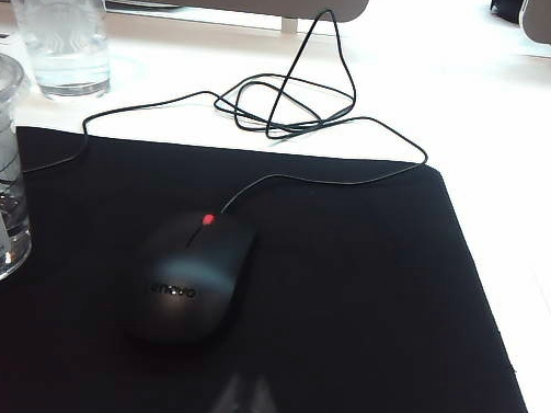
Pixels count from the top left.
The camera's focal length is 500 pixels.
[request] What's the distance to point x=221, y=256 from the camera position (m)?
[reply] 0.268
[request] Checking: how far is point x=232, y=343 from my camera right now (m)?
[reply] 0.253
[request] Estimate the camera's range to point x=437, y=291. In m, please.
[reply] 0.290
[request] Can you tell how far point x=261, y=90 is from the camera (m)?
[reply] 0.518
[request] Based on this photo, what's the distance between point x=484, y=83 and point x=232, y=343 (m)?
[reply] 0.465
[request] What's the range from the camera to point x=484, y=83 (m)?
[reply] 0.571
